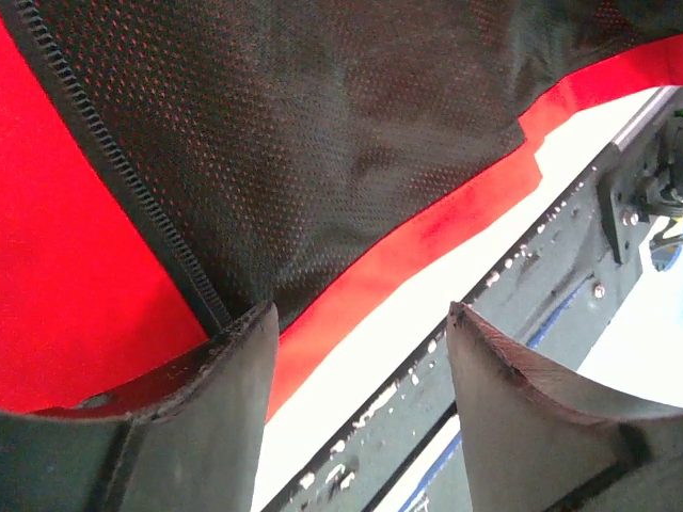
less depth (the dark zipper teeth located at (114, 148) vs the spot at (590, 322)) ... the dark zipper teeth located at (114, 148)
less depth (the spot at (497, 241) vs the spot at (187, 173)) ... the spot at (187, 173)
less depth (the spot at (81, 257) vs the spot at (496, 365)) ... the spot at (496, 365)
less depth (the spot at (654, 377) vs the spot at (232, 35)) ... the spot at (232, 35)
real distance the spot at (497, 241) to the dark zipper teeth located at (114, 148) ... 7.2 inches
